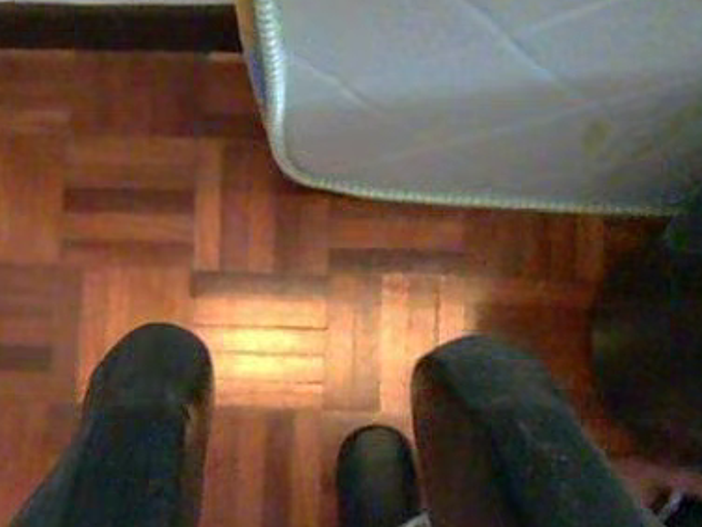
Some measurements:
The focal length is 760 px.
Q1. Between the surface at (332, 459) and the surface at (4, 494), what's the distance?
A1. ~11.9 inches.

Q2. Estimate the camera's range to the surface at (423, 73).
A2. ~15.7 inches.

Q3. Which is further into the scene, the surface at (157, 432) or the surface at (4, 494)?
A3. The surface at (4, 494).

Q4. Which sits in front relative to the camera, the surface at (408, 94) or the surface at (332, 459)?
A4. The surface at (408, 94).

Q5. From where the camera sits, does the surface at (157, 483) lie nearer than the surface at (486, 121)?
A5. Yes.

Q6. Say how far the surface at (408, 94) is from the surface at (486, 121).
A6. ~2.5 inches.

